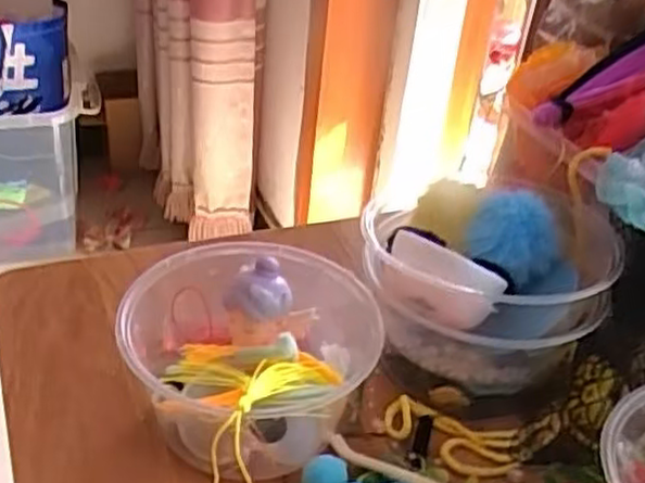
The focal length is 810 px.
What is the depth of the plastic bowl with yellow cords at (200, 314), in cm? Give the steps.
Opposite edges: (116, 342), (385, 342)
Physical size ≈ 12.6 cm
Size in pixels = 385 - 116 = 269 px
Distance = focal length · physical size / size in pixels = 810 · 12.6 / 269 = 37.9 cm
